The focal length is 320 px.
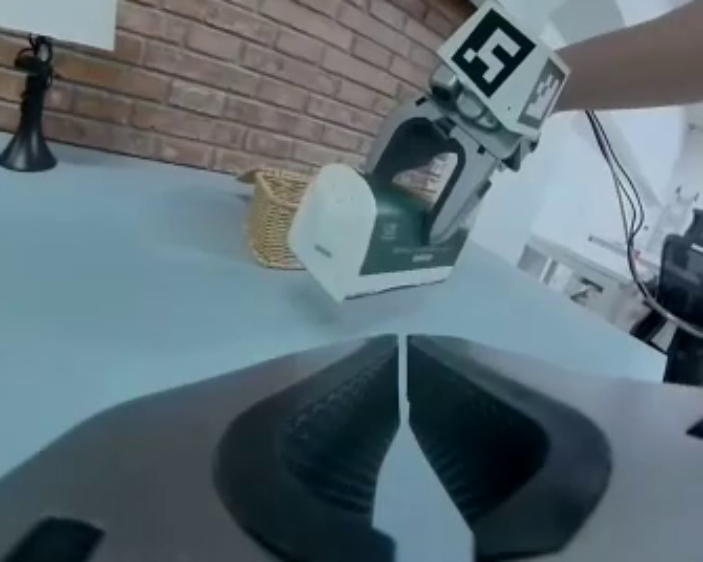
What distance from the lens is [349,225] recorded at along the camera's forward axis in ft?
0.760

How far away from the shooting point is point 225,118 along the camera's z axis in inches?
23.99

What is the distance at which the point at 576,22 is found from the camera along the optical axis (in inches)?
23.80

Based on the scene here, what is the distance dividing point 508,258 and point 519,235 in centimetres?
10.7

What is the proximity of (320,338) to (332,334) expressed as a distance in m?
0.017

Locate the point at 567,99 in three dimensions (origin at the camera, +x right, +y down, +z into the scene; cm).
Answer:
(19.8, -15.7, 21.4)

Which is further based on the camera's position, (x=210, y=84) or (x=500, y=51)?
(x=210, y=84)

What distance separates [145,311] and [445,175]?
0.994 meters

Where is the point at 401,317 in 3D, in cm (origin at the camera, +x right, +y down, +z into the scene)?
(6.1, 4.7, 40.1)

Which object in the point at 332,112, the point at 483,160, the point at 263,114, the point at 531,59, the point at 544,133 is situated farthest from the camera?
the point at 544,133

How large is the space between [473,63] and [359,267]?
17.8 cm

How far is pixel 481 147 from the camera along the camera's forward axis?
222mm

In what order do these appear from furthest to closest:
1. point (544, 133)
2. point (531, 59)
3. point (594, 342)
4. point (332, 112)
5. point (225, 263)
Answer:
point (544, 133) → point (332, 112) → point (594, 342) → point (225, 263) → point (531, 59)

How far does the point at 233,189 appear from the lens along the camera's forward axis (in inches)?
24.10

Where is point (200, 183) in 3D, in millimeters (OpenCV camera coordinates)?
(-298, -174, 580)

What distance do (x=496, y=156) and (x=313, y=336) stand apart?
23.8cm

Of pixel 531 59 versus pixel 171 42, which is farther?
pixel 171 42

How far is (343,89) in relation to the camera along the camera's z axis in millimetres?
687

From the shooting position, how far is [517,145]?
209 millimetres

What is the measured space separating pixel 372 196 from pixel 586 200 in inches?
89.99

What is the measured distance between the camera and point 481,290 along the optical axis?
0.542 meters

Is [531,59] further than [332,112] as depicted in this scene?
No

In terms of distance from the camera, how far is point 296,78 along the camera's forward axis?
62.4cm
